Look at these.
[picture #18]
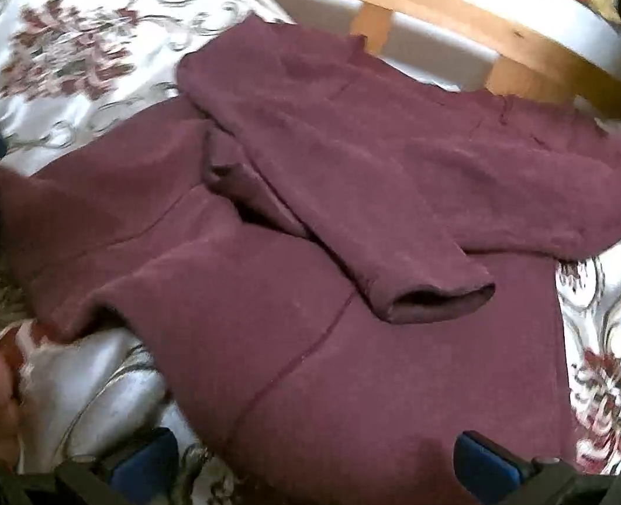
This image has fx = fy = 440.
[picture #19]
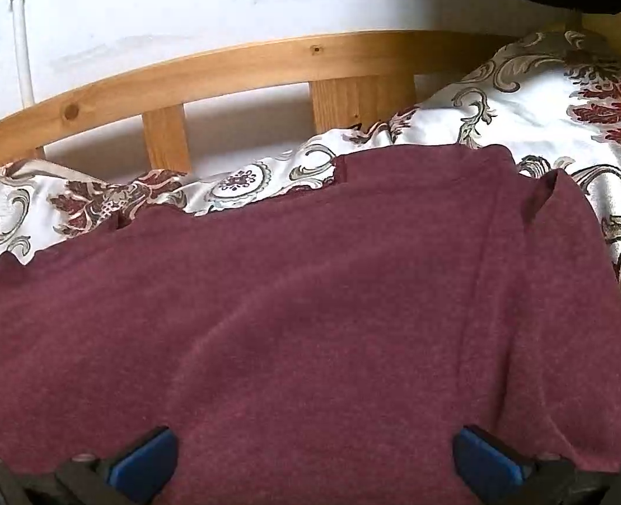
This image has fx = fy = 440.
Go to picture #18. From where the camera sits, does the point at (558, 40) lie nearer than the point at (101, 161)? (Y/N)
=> N
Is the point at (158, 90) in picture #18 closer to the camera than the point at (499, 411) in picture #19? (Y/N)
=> N
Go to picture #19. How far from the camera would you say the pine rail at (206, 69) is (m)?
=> around 0.438 m
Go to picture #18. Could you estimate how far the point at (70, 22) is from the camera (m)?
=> around 0.366 m
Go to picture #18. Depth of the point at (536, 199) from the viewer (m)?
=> around 0.303 m
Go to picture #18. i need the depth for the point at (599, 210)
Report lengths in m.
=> around 0.301 m
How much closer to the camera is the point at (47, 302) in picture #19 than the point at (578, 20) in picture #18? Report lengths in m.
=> 0.259 m
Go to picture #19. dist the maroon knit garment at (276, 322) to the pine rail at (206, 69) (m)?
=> around 0.362 m
